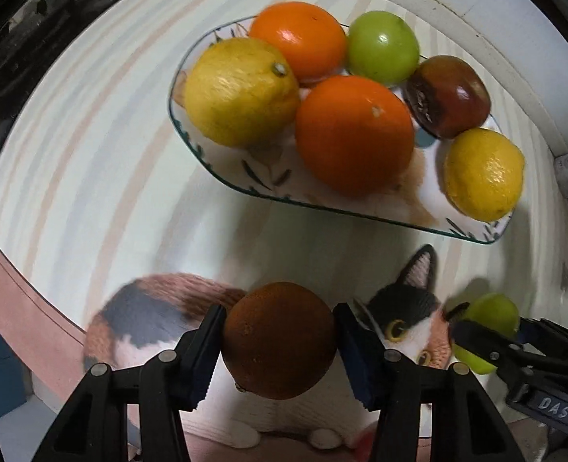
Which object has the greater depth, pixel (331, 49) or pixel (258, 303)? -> pixel (331, 49)
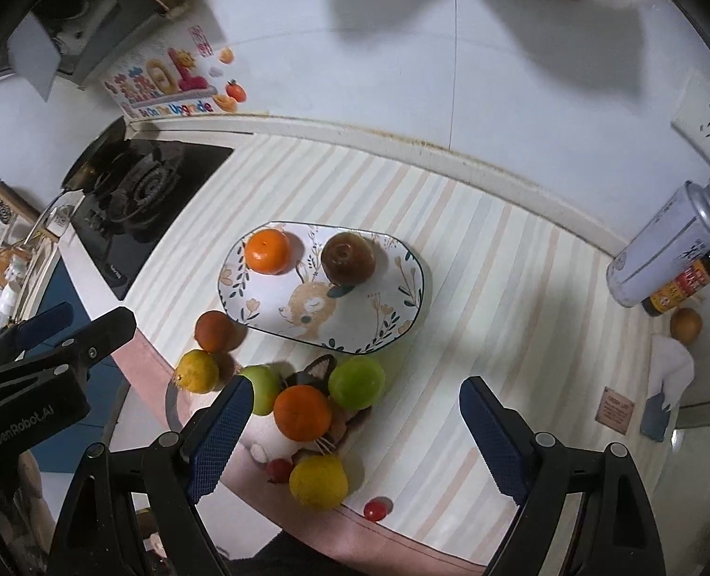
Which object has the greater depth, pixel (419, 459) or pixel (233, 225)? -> pixel (233, 225)
